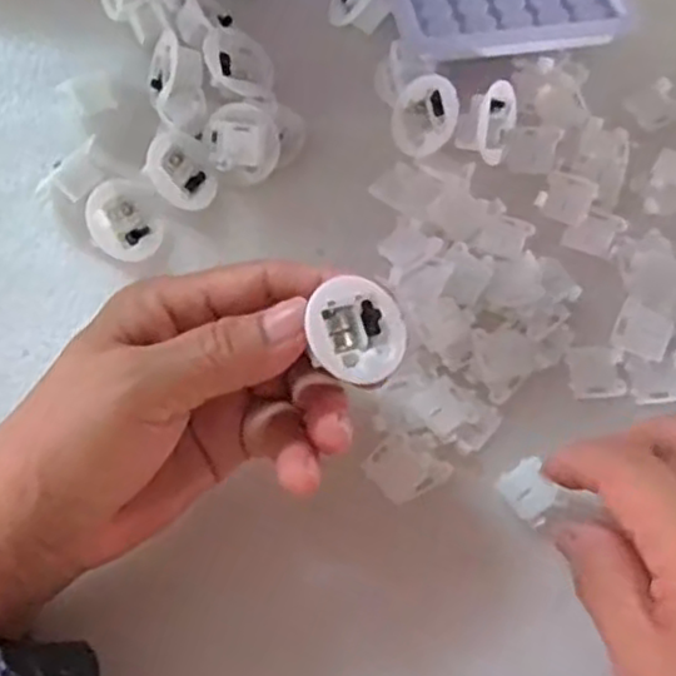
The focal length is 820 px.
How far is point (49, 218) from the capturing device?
34.4 cm

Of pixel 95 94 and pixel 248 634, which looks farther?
pixel 95 94

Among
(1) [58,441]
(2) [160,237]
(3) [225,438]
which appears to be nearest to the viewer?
(1) [58,441]

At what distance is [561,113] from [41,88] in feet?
0.742

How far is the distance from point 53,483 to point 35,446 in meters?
0.012

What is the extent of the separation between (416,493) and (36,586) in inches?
5.21

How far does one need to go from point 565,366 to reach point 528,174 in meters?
0.083

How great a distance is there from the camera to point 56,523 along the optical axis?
24.5 cm

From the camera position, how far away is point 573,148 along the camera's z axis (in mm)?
342

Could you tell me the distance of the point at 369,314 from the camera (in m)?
0.254

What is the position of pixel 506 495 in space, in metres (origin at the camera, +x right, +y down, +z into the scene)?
(0.060, 0.056, 0.297)

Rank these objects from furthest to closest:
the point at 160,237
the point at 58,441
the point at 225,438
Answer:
the point at 160,237
the point at 225,438
the point at 58,441

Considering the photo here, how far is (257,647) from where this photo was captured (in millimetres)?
297

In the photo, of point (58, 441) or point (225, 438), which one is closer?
point (58, 441)

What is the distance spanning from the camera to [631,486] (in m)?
0.242

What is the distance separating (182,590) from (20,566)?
2.56 inches

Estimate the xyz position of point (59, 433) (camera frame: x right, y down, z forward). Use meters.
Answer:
(-0.080, 0.028, 0.236)

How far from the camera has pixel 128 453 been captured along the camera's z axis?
239mm

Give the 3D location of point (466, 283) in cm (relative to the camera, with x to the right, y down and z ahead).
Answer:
(4.9, -2.1, 31.8)

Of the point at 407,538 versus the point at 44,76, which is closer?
the point at 407,538

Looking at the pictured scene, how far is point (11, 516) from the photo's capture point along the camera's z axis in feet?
0.782

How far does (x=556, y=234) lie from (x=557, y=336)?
0.043m

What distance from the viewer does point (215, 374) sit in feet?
0.791
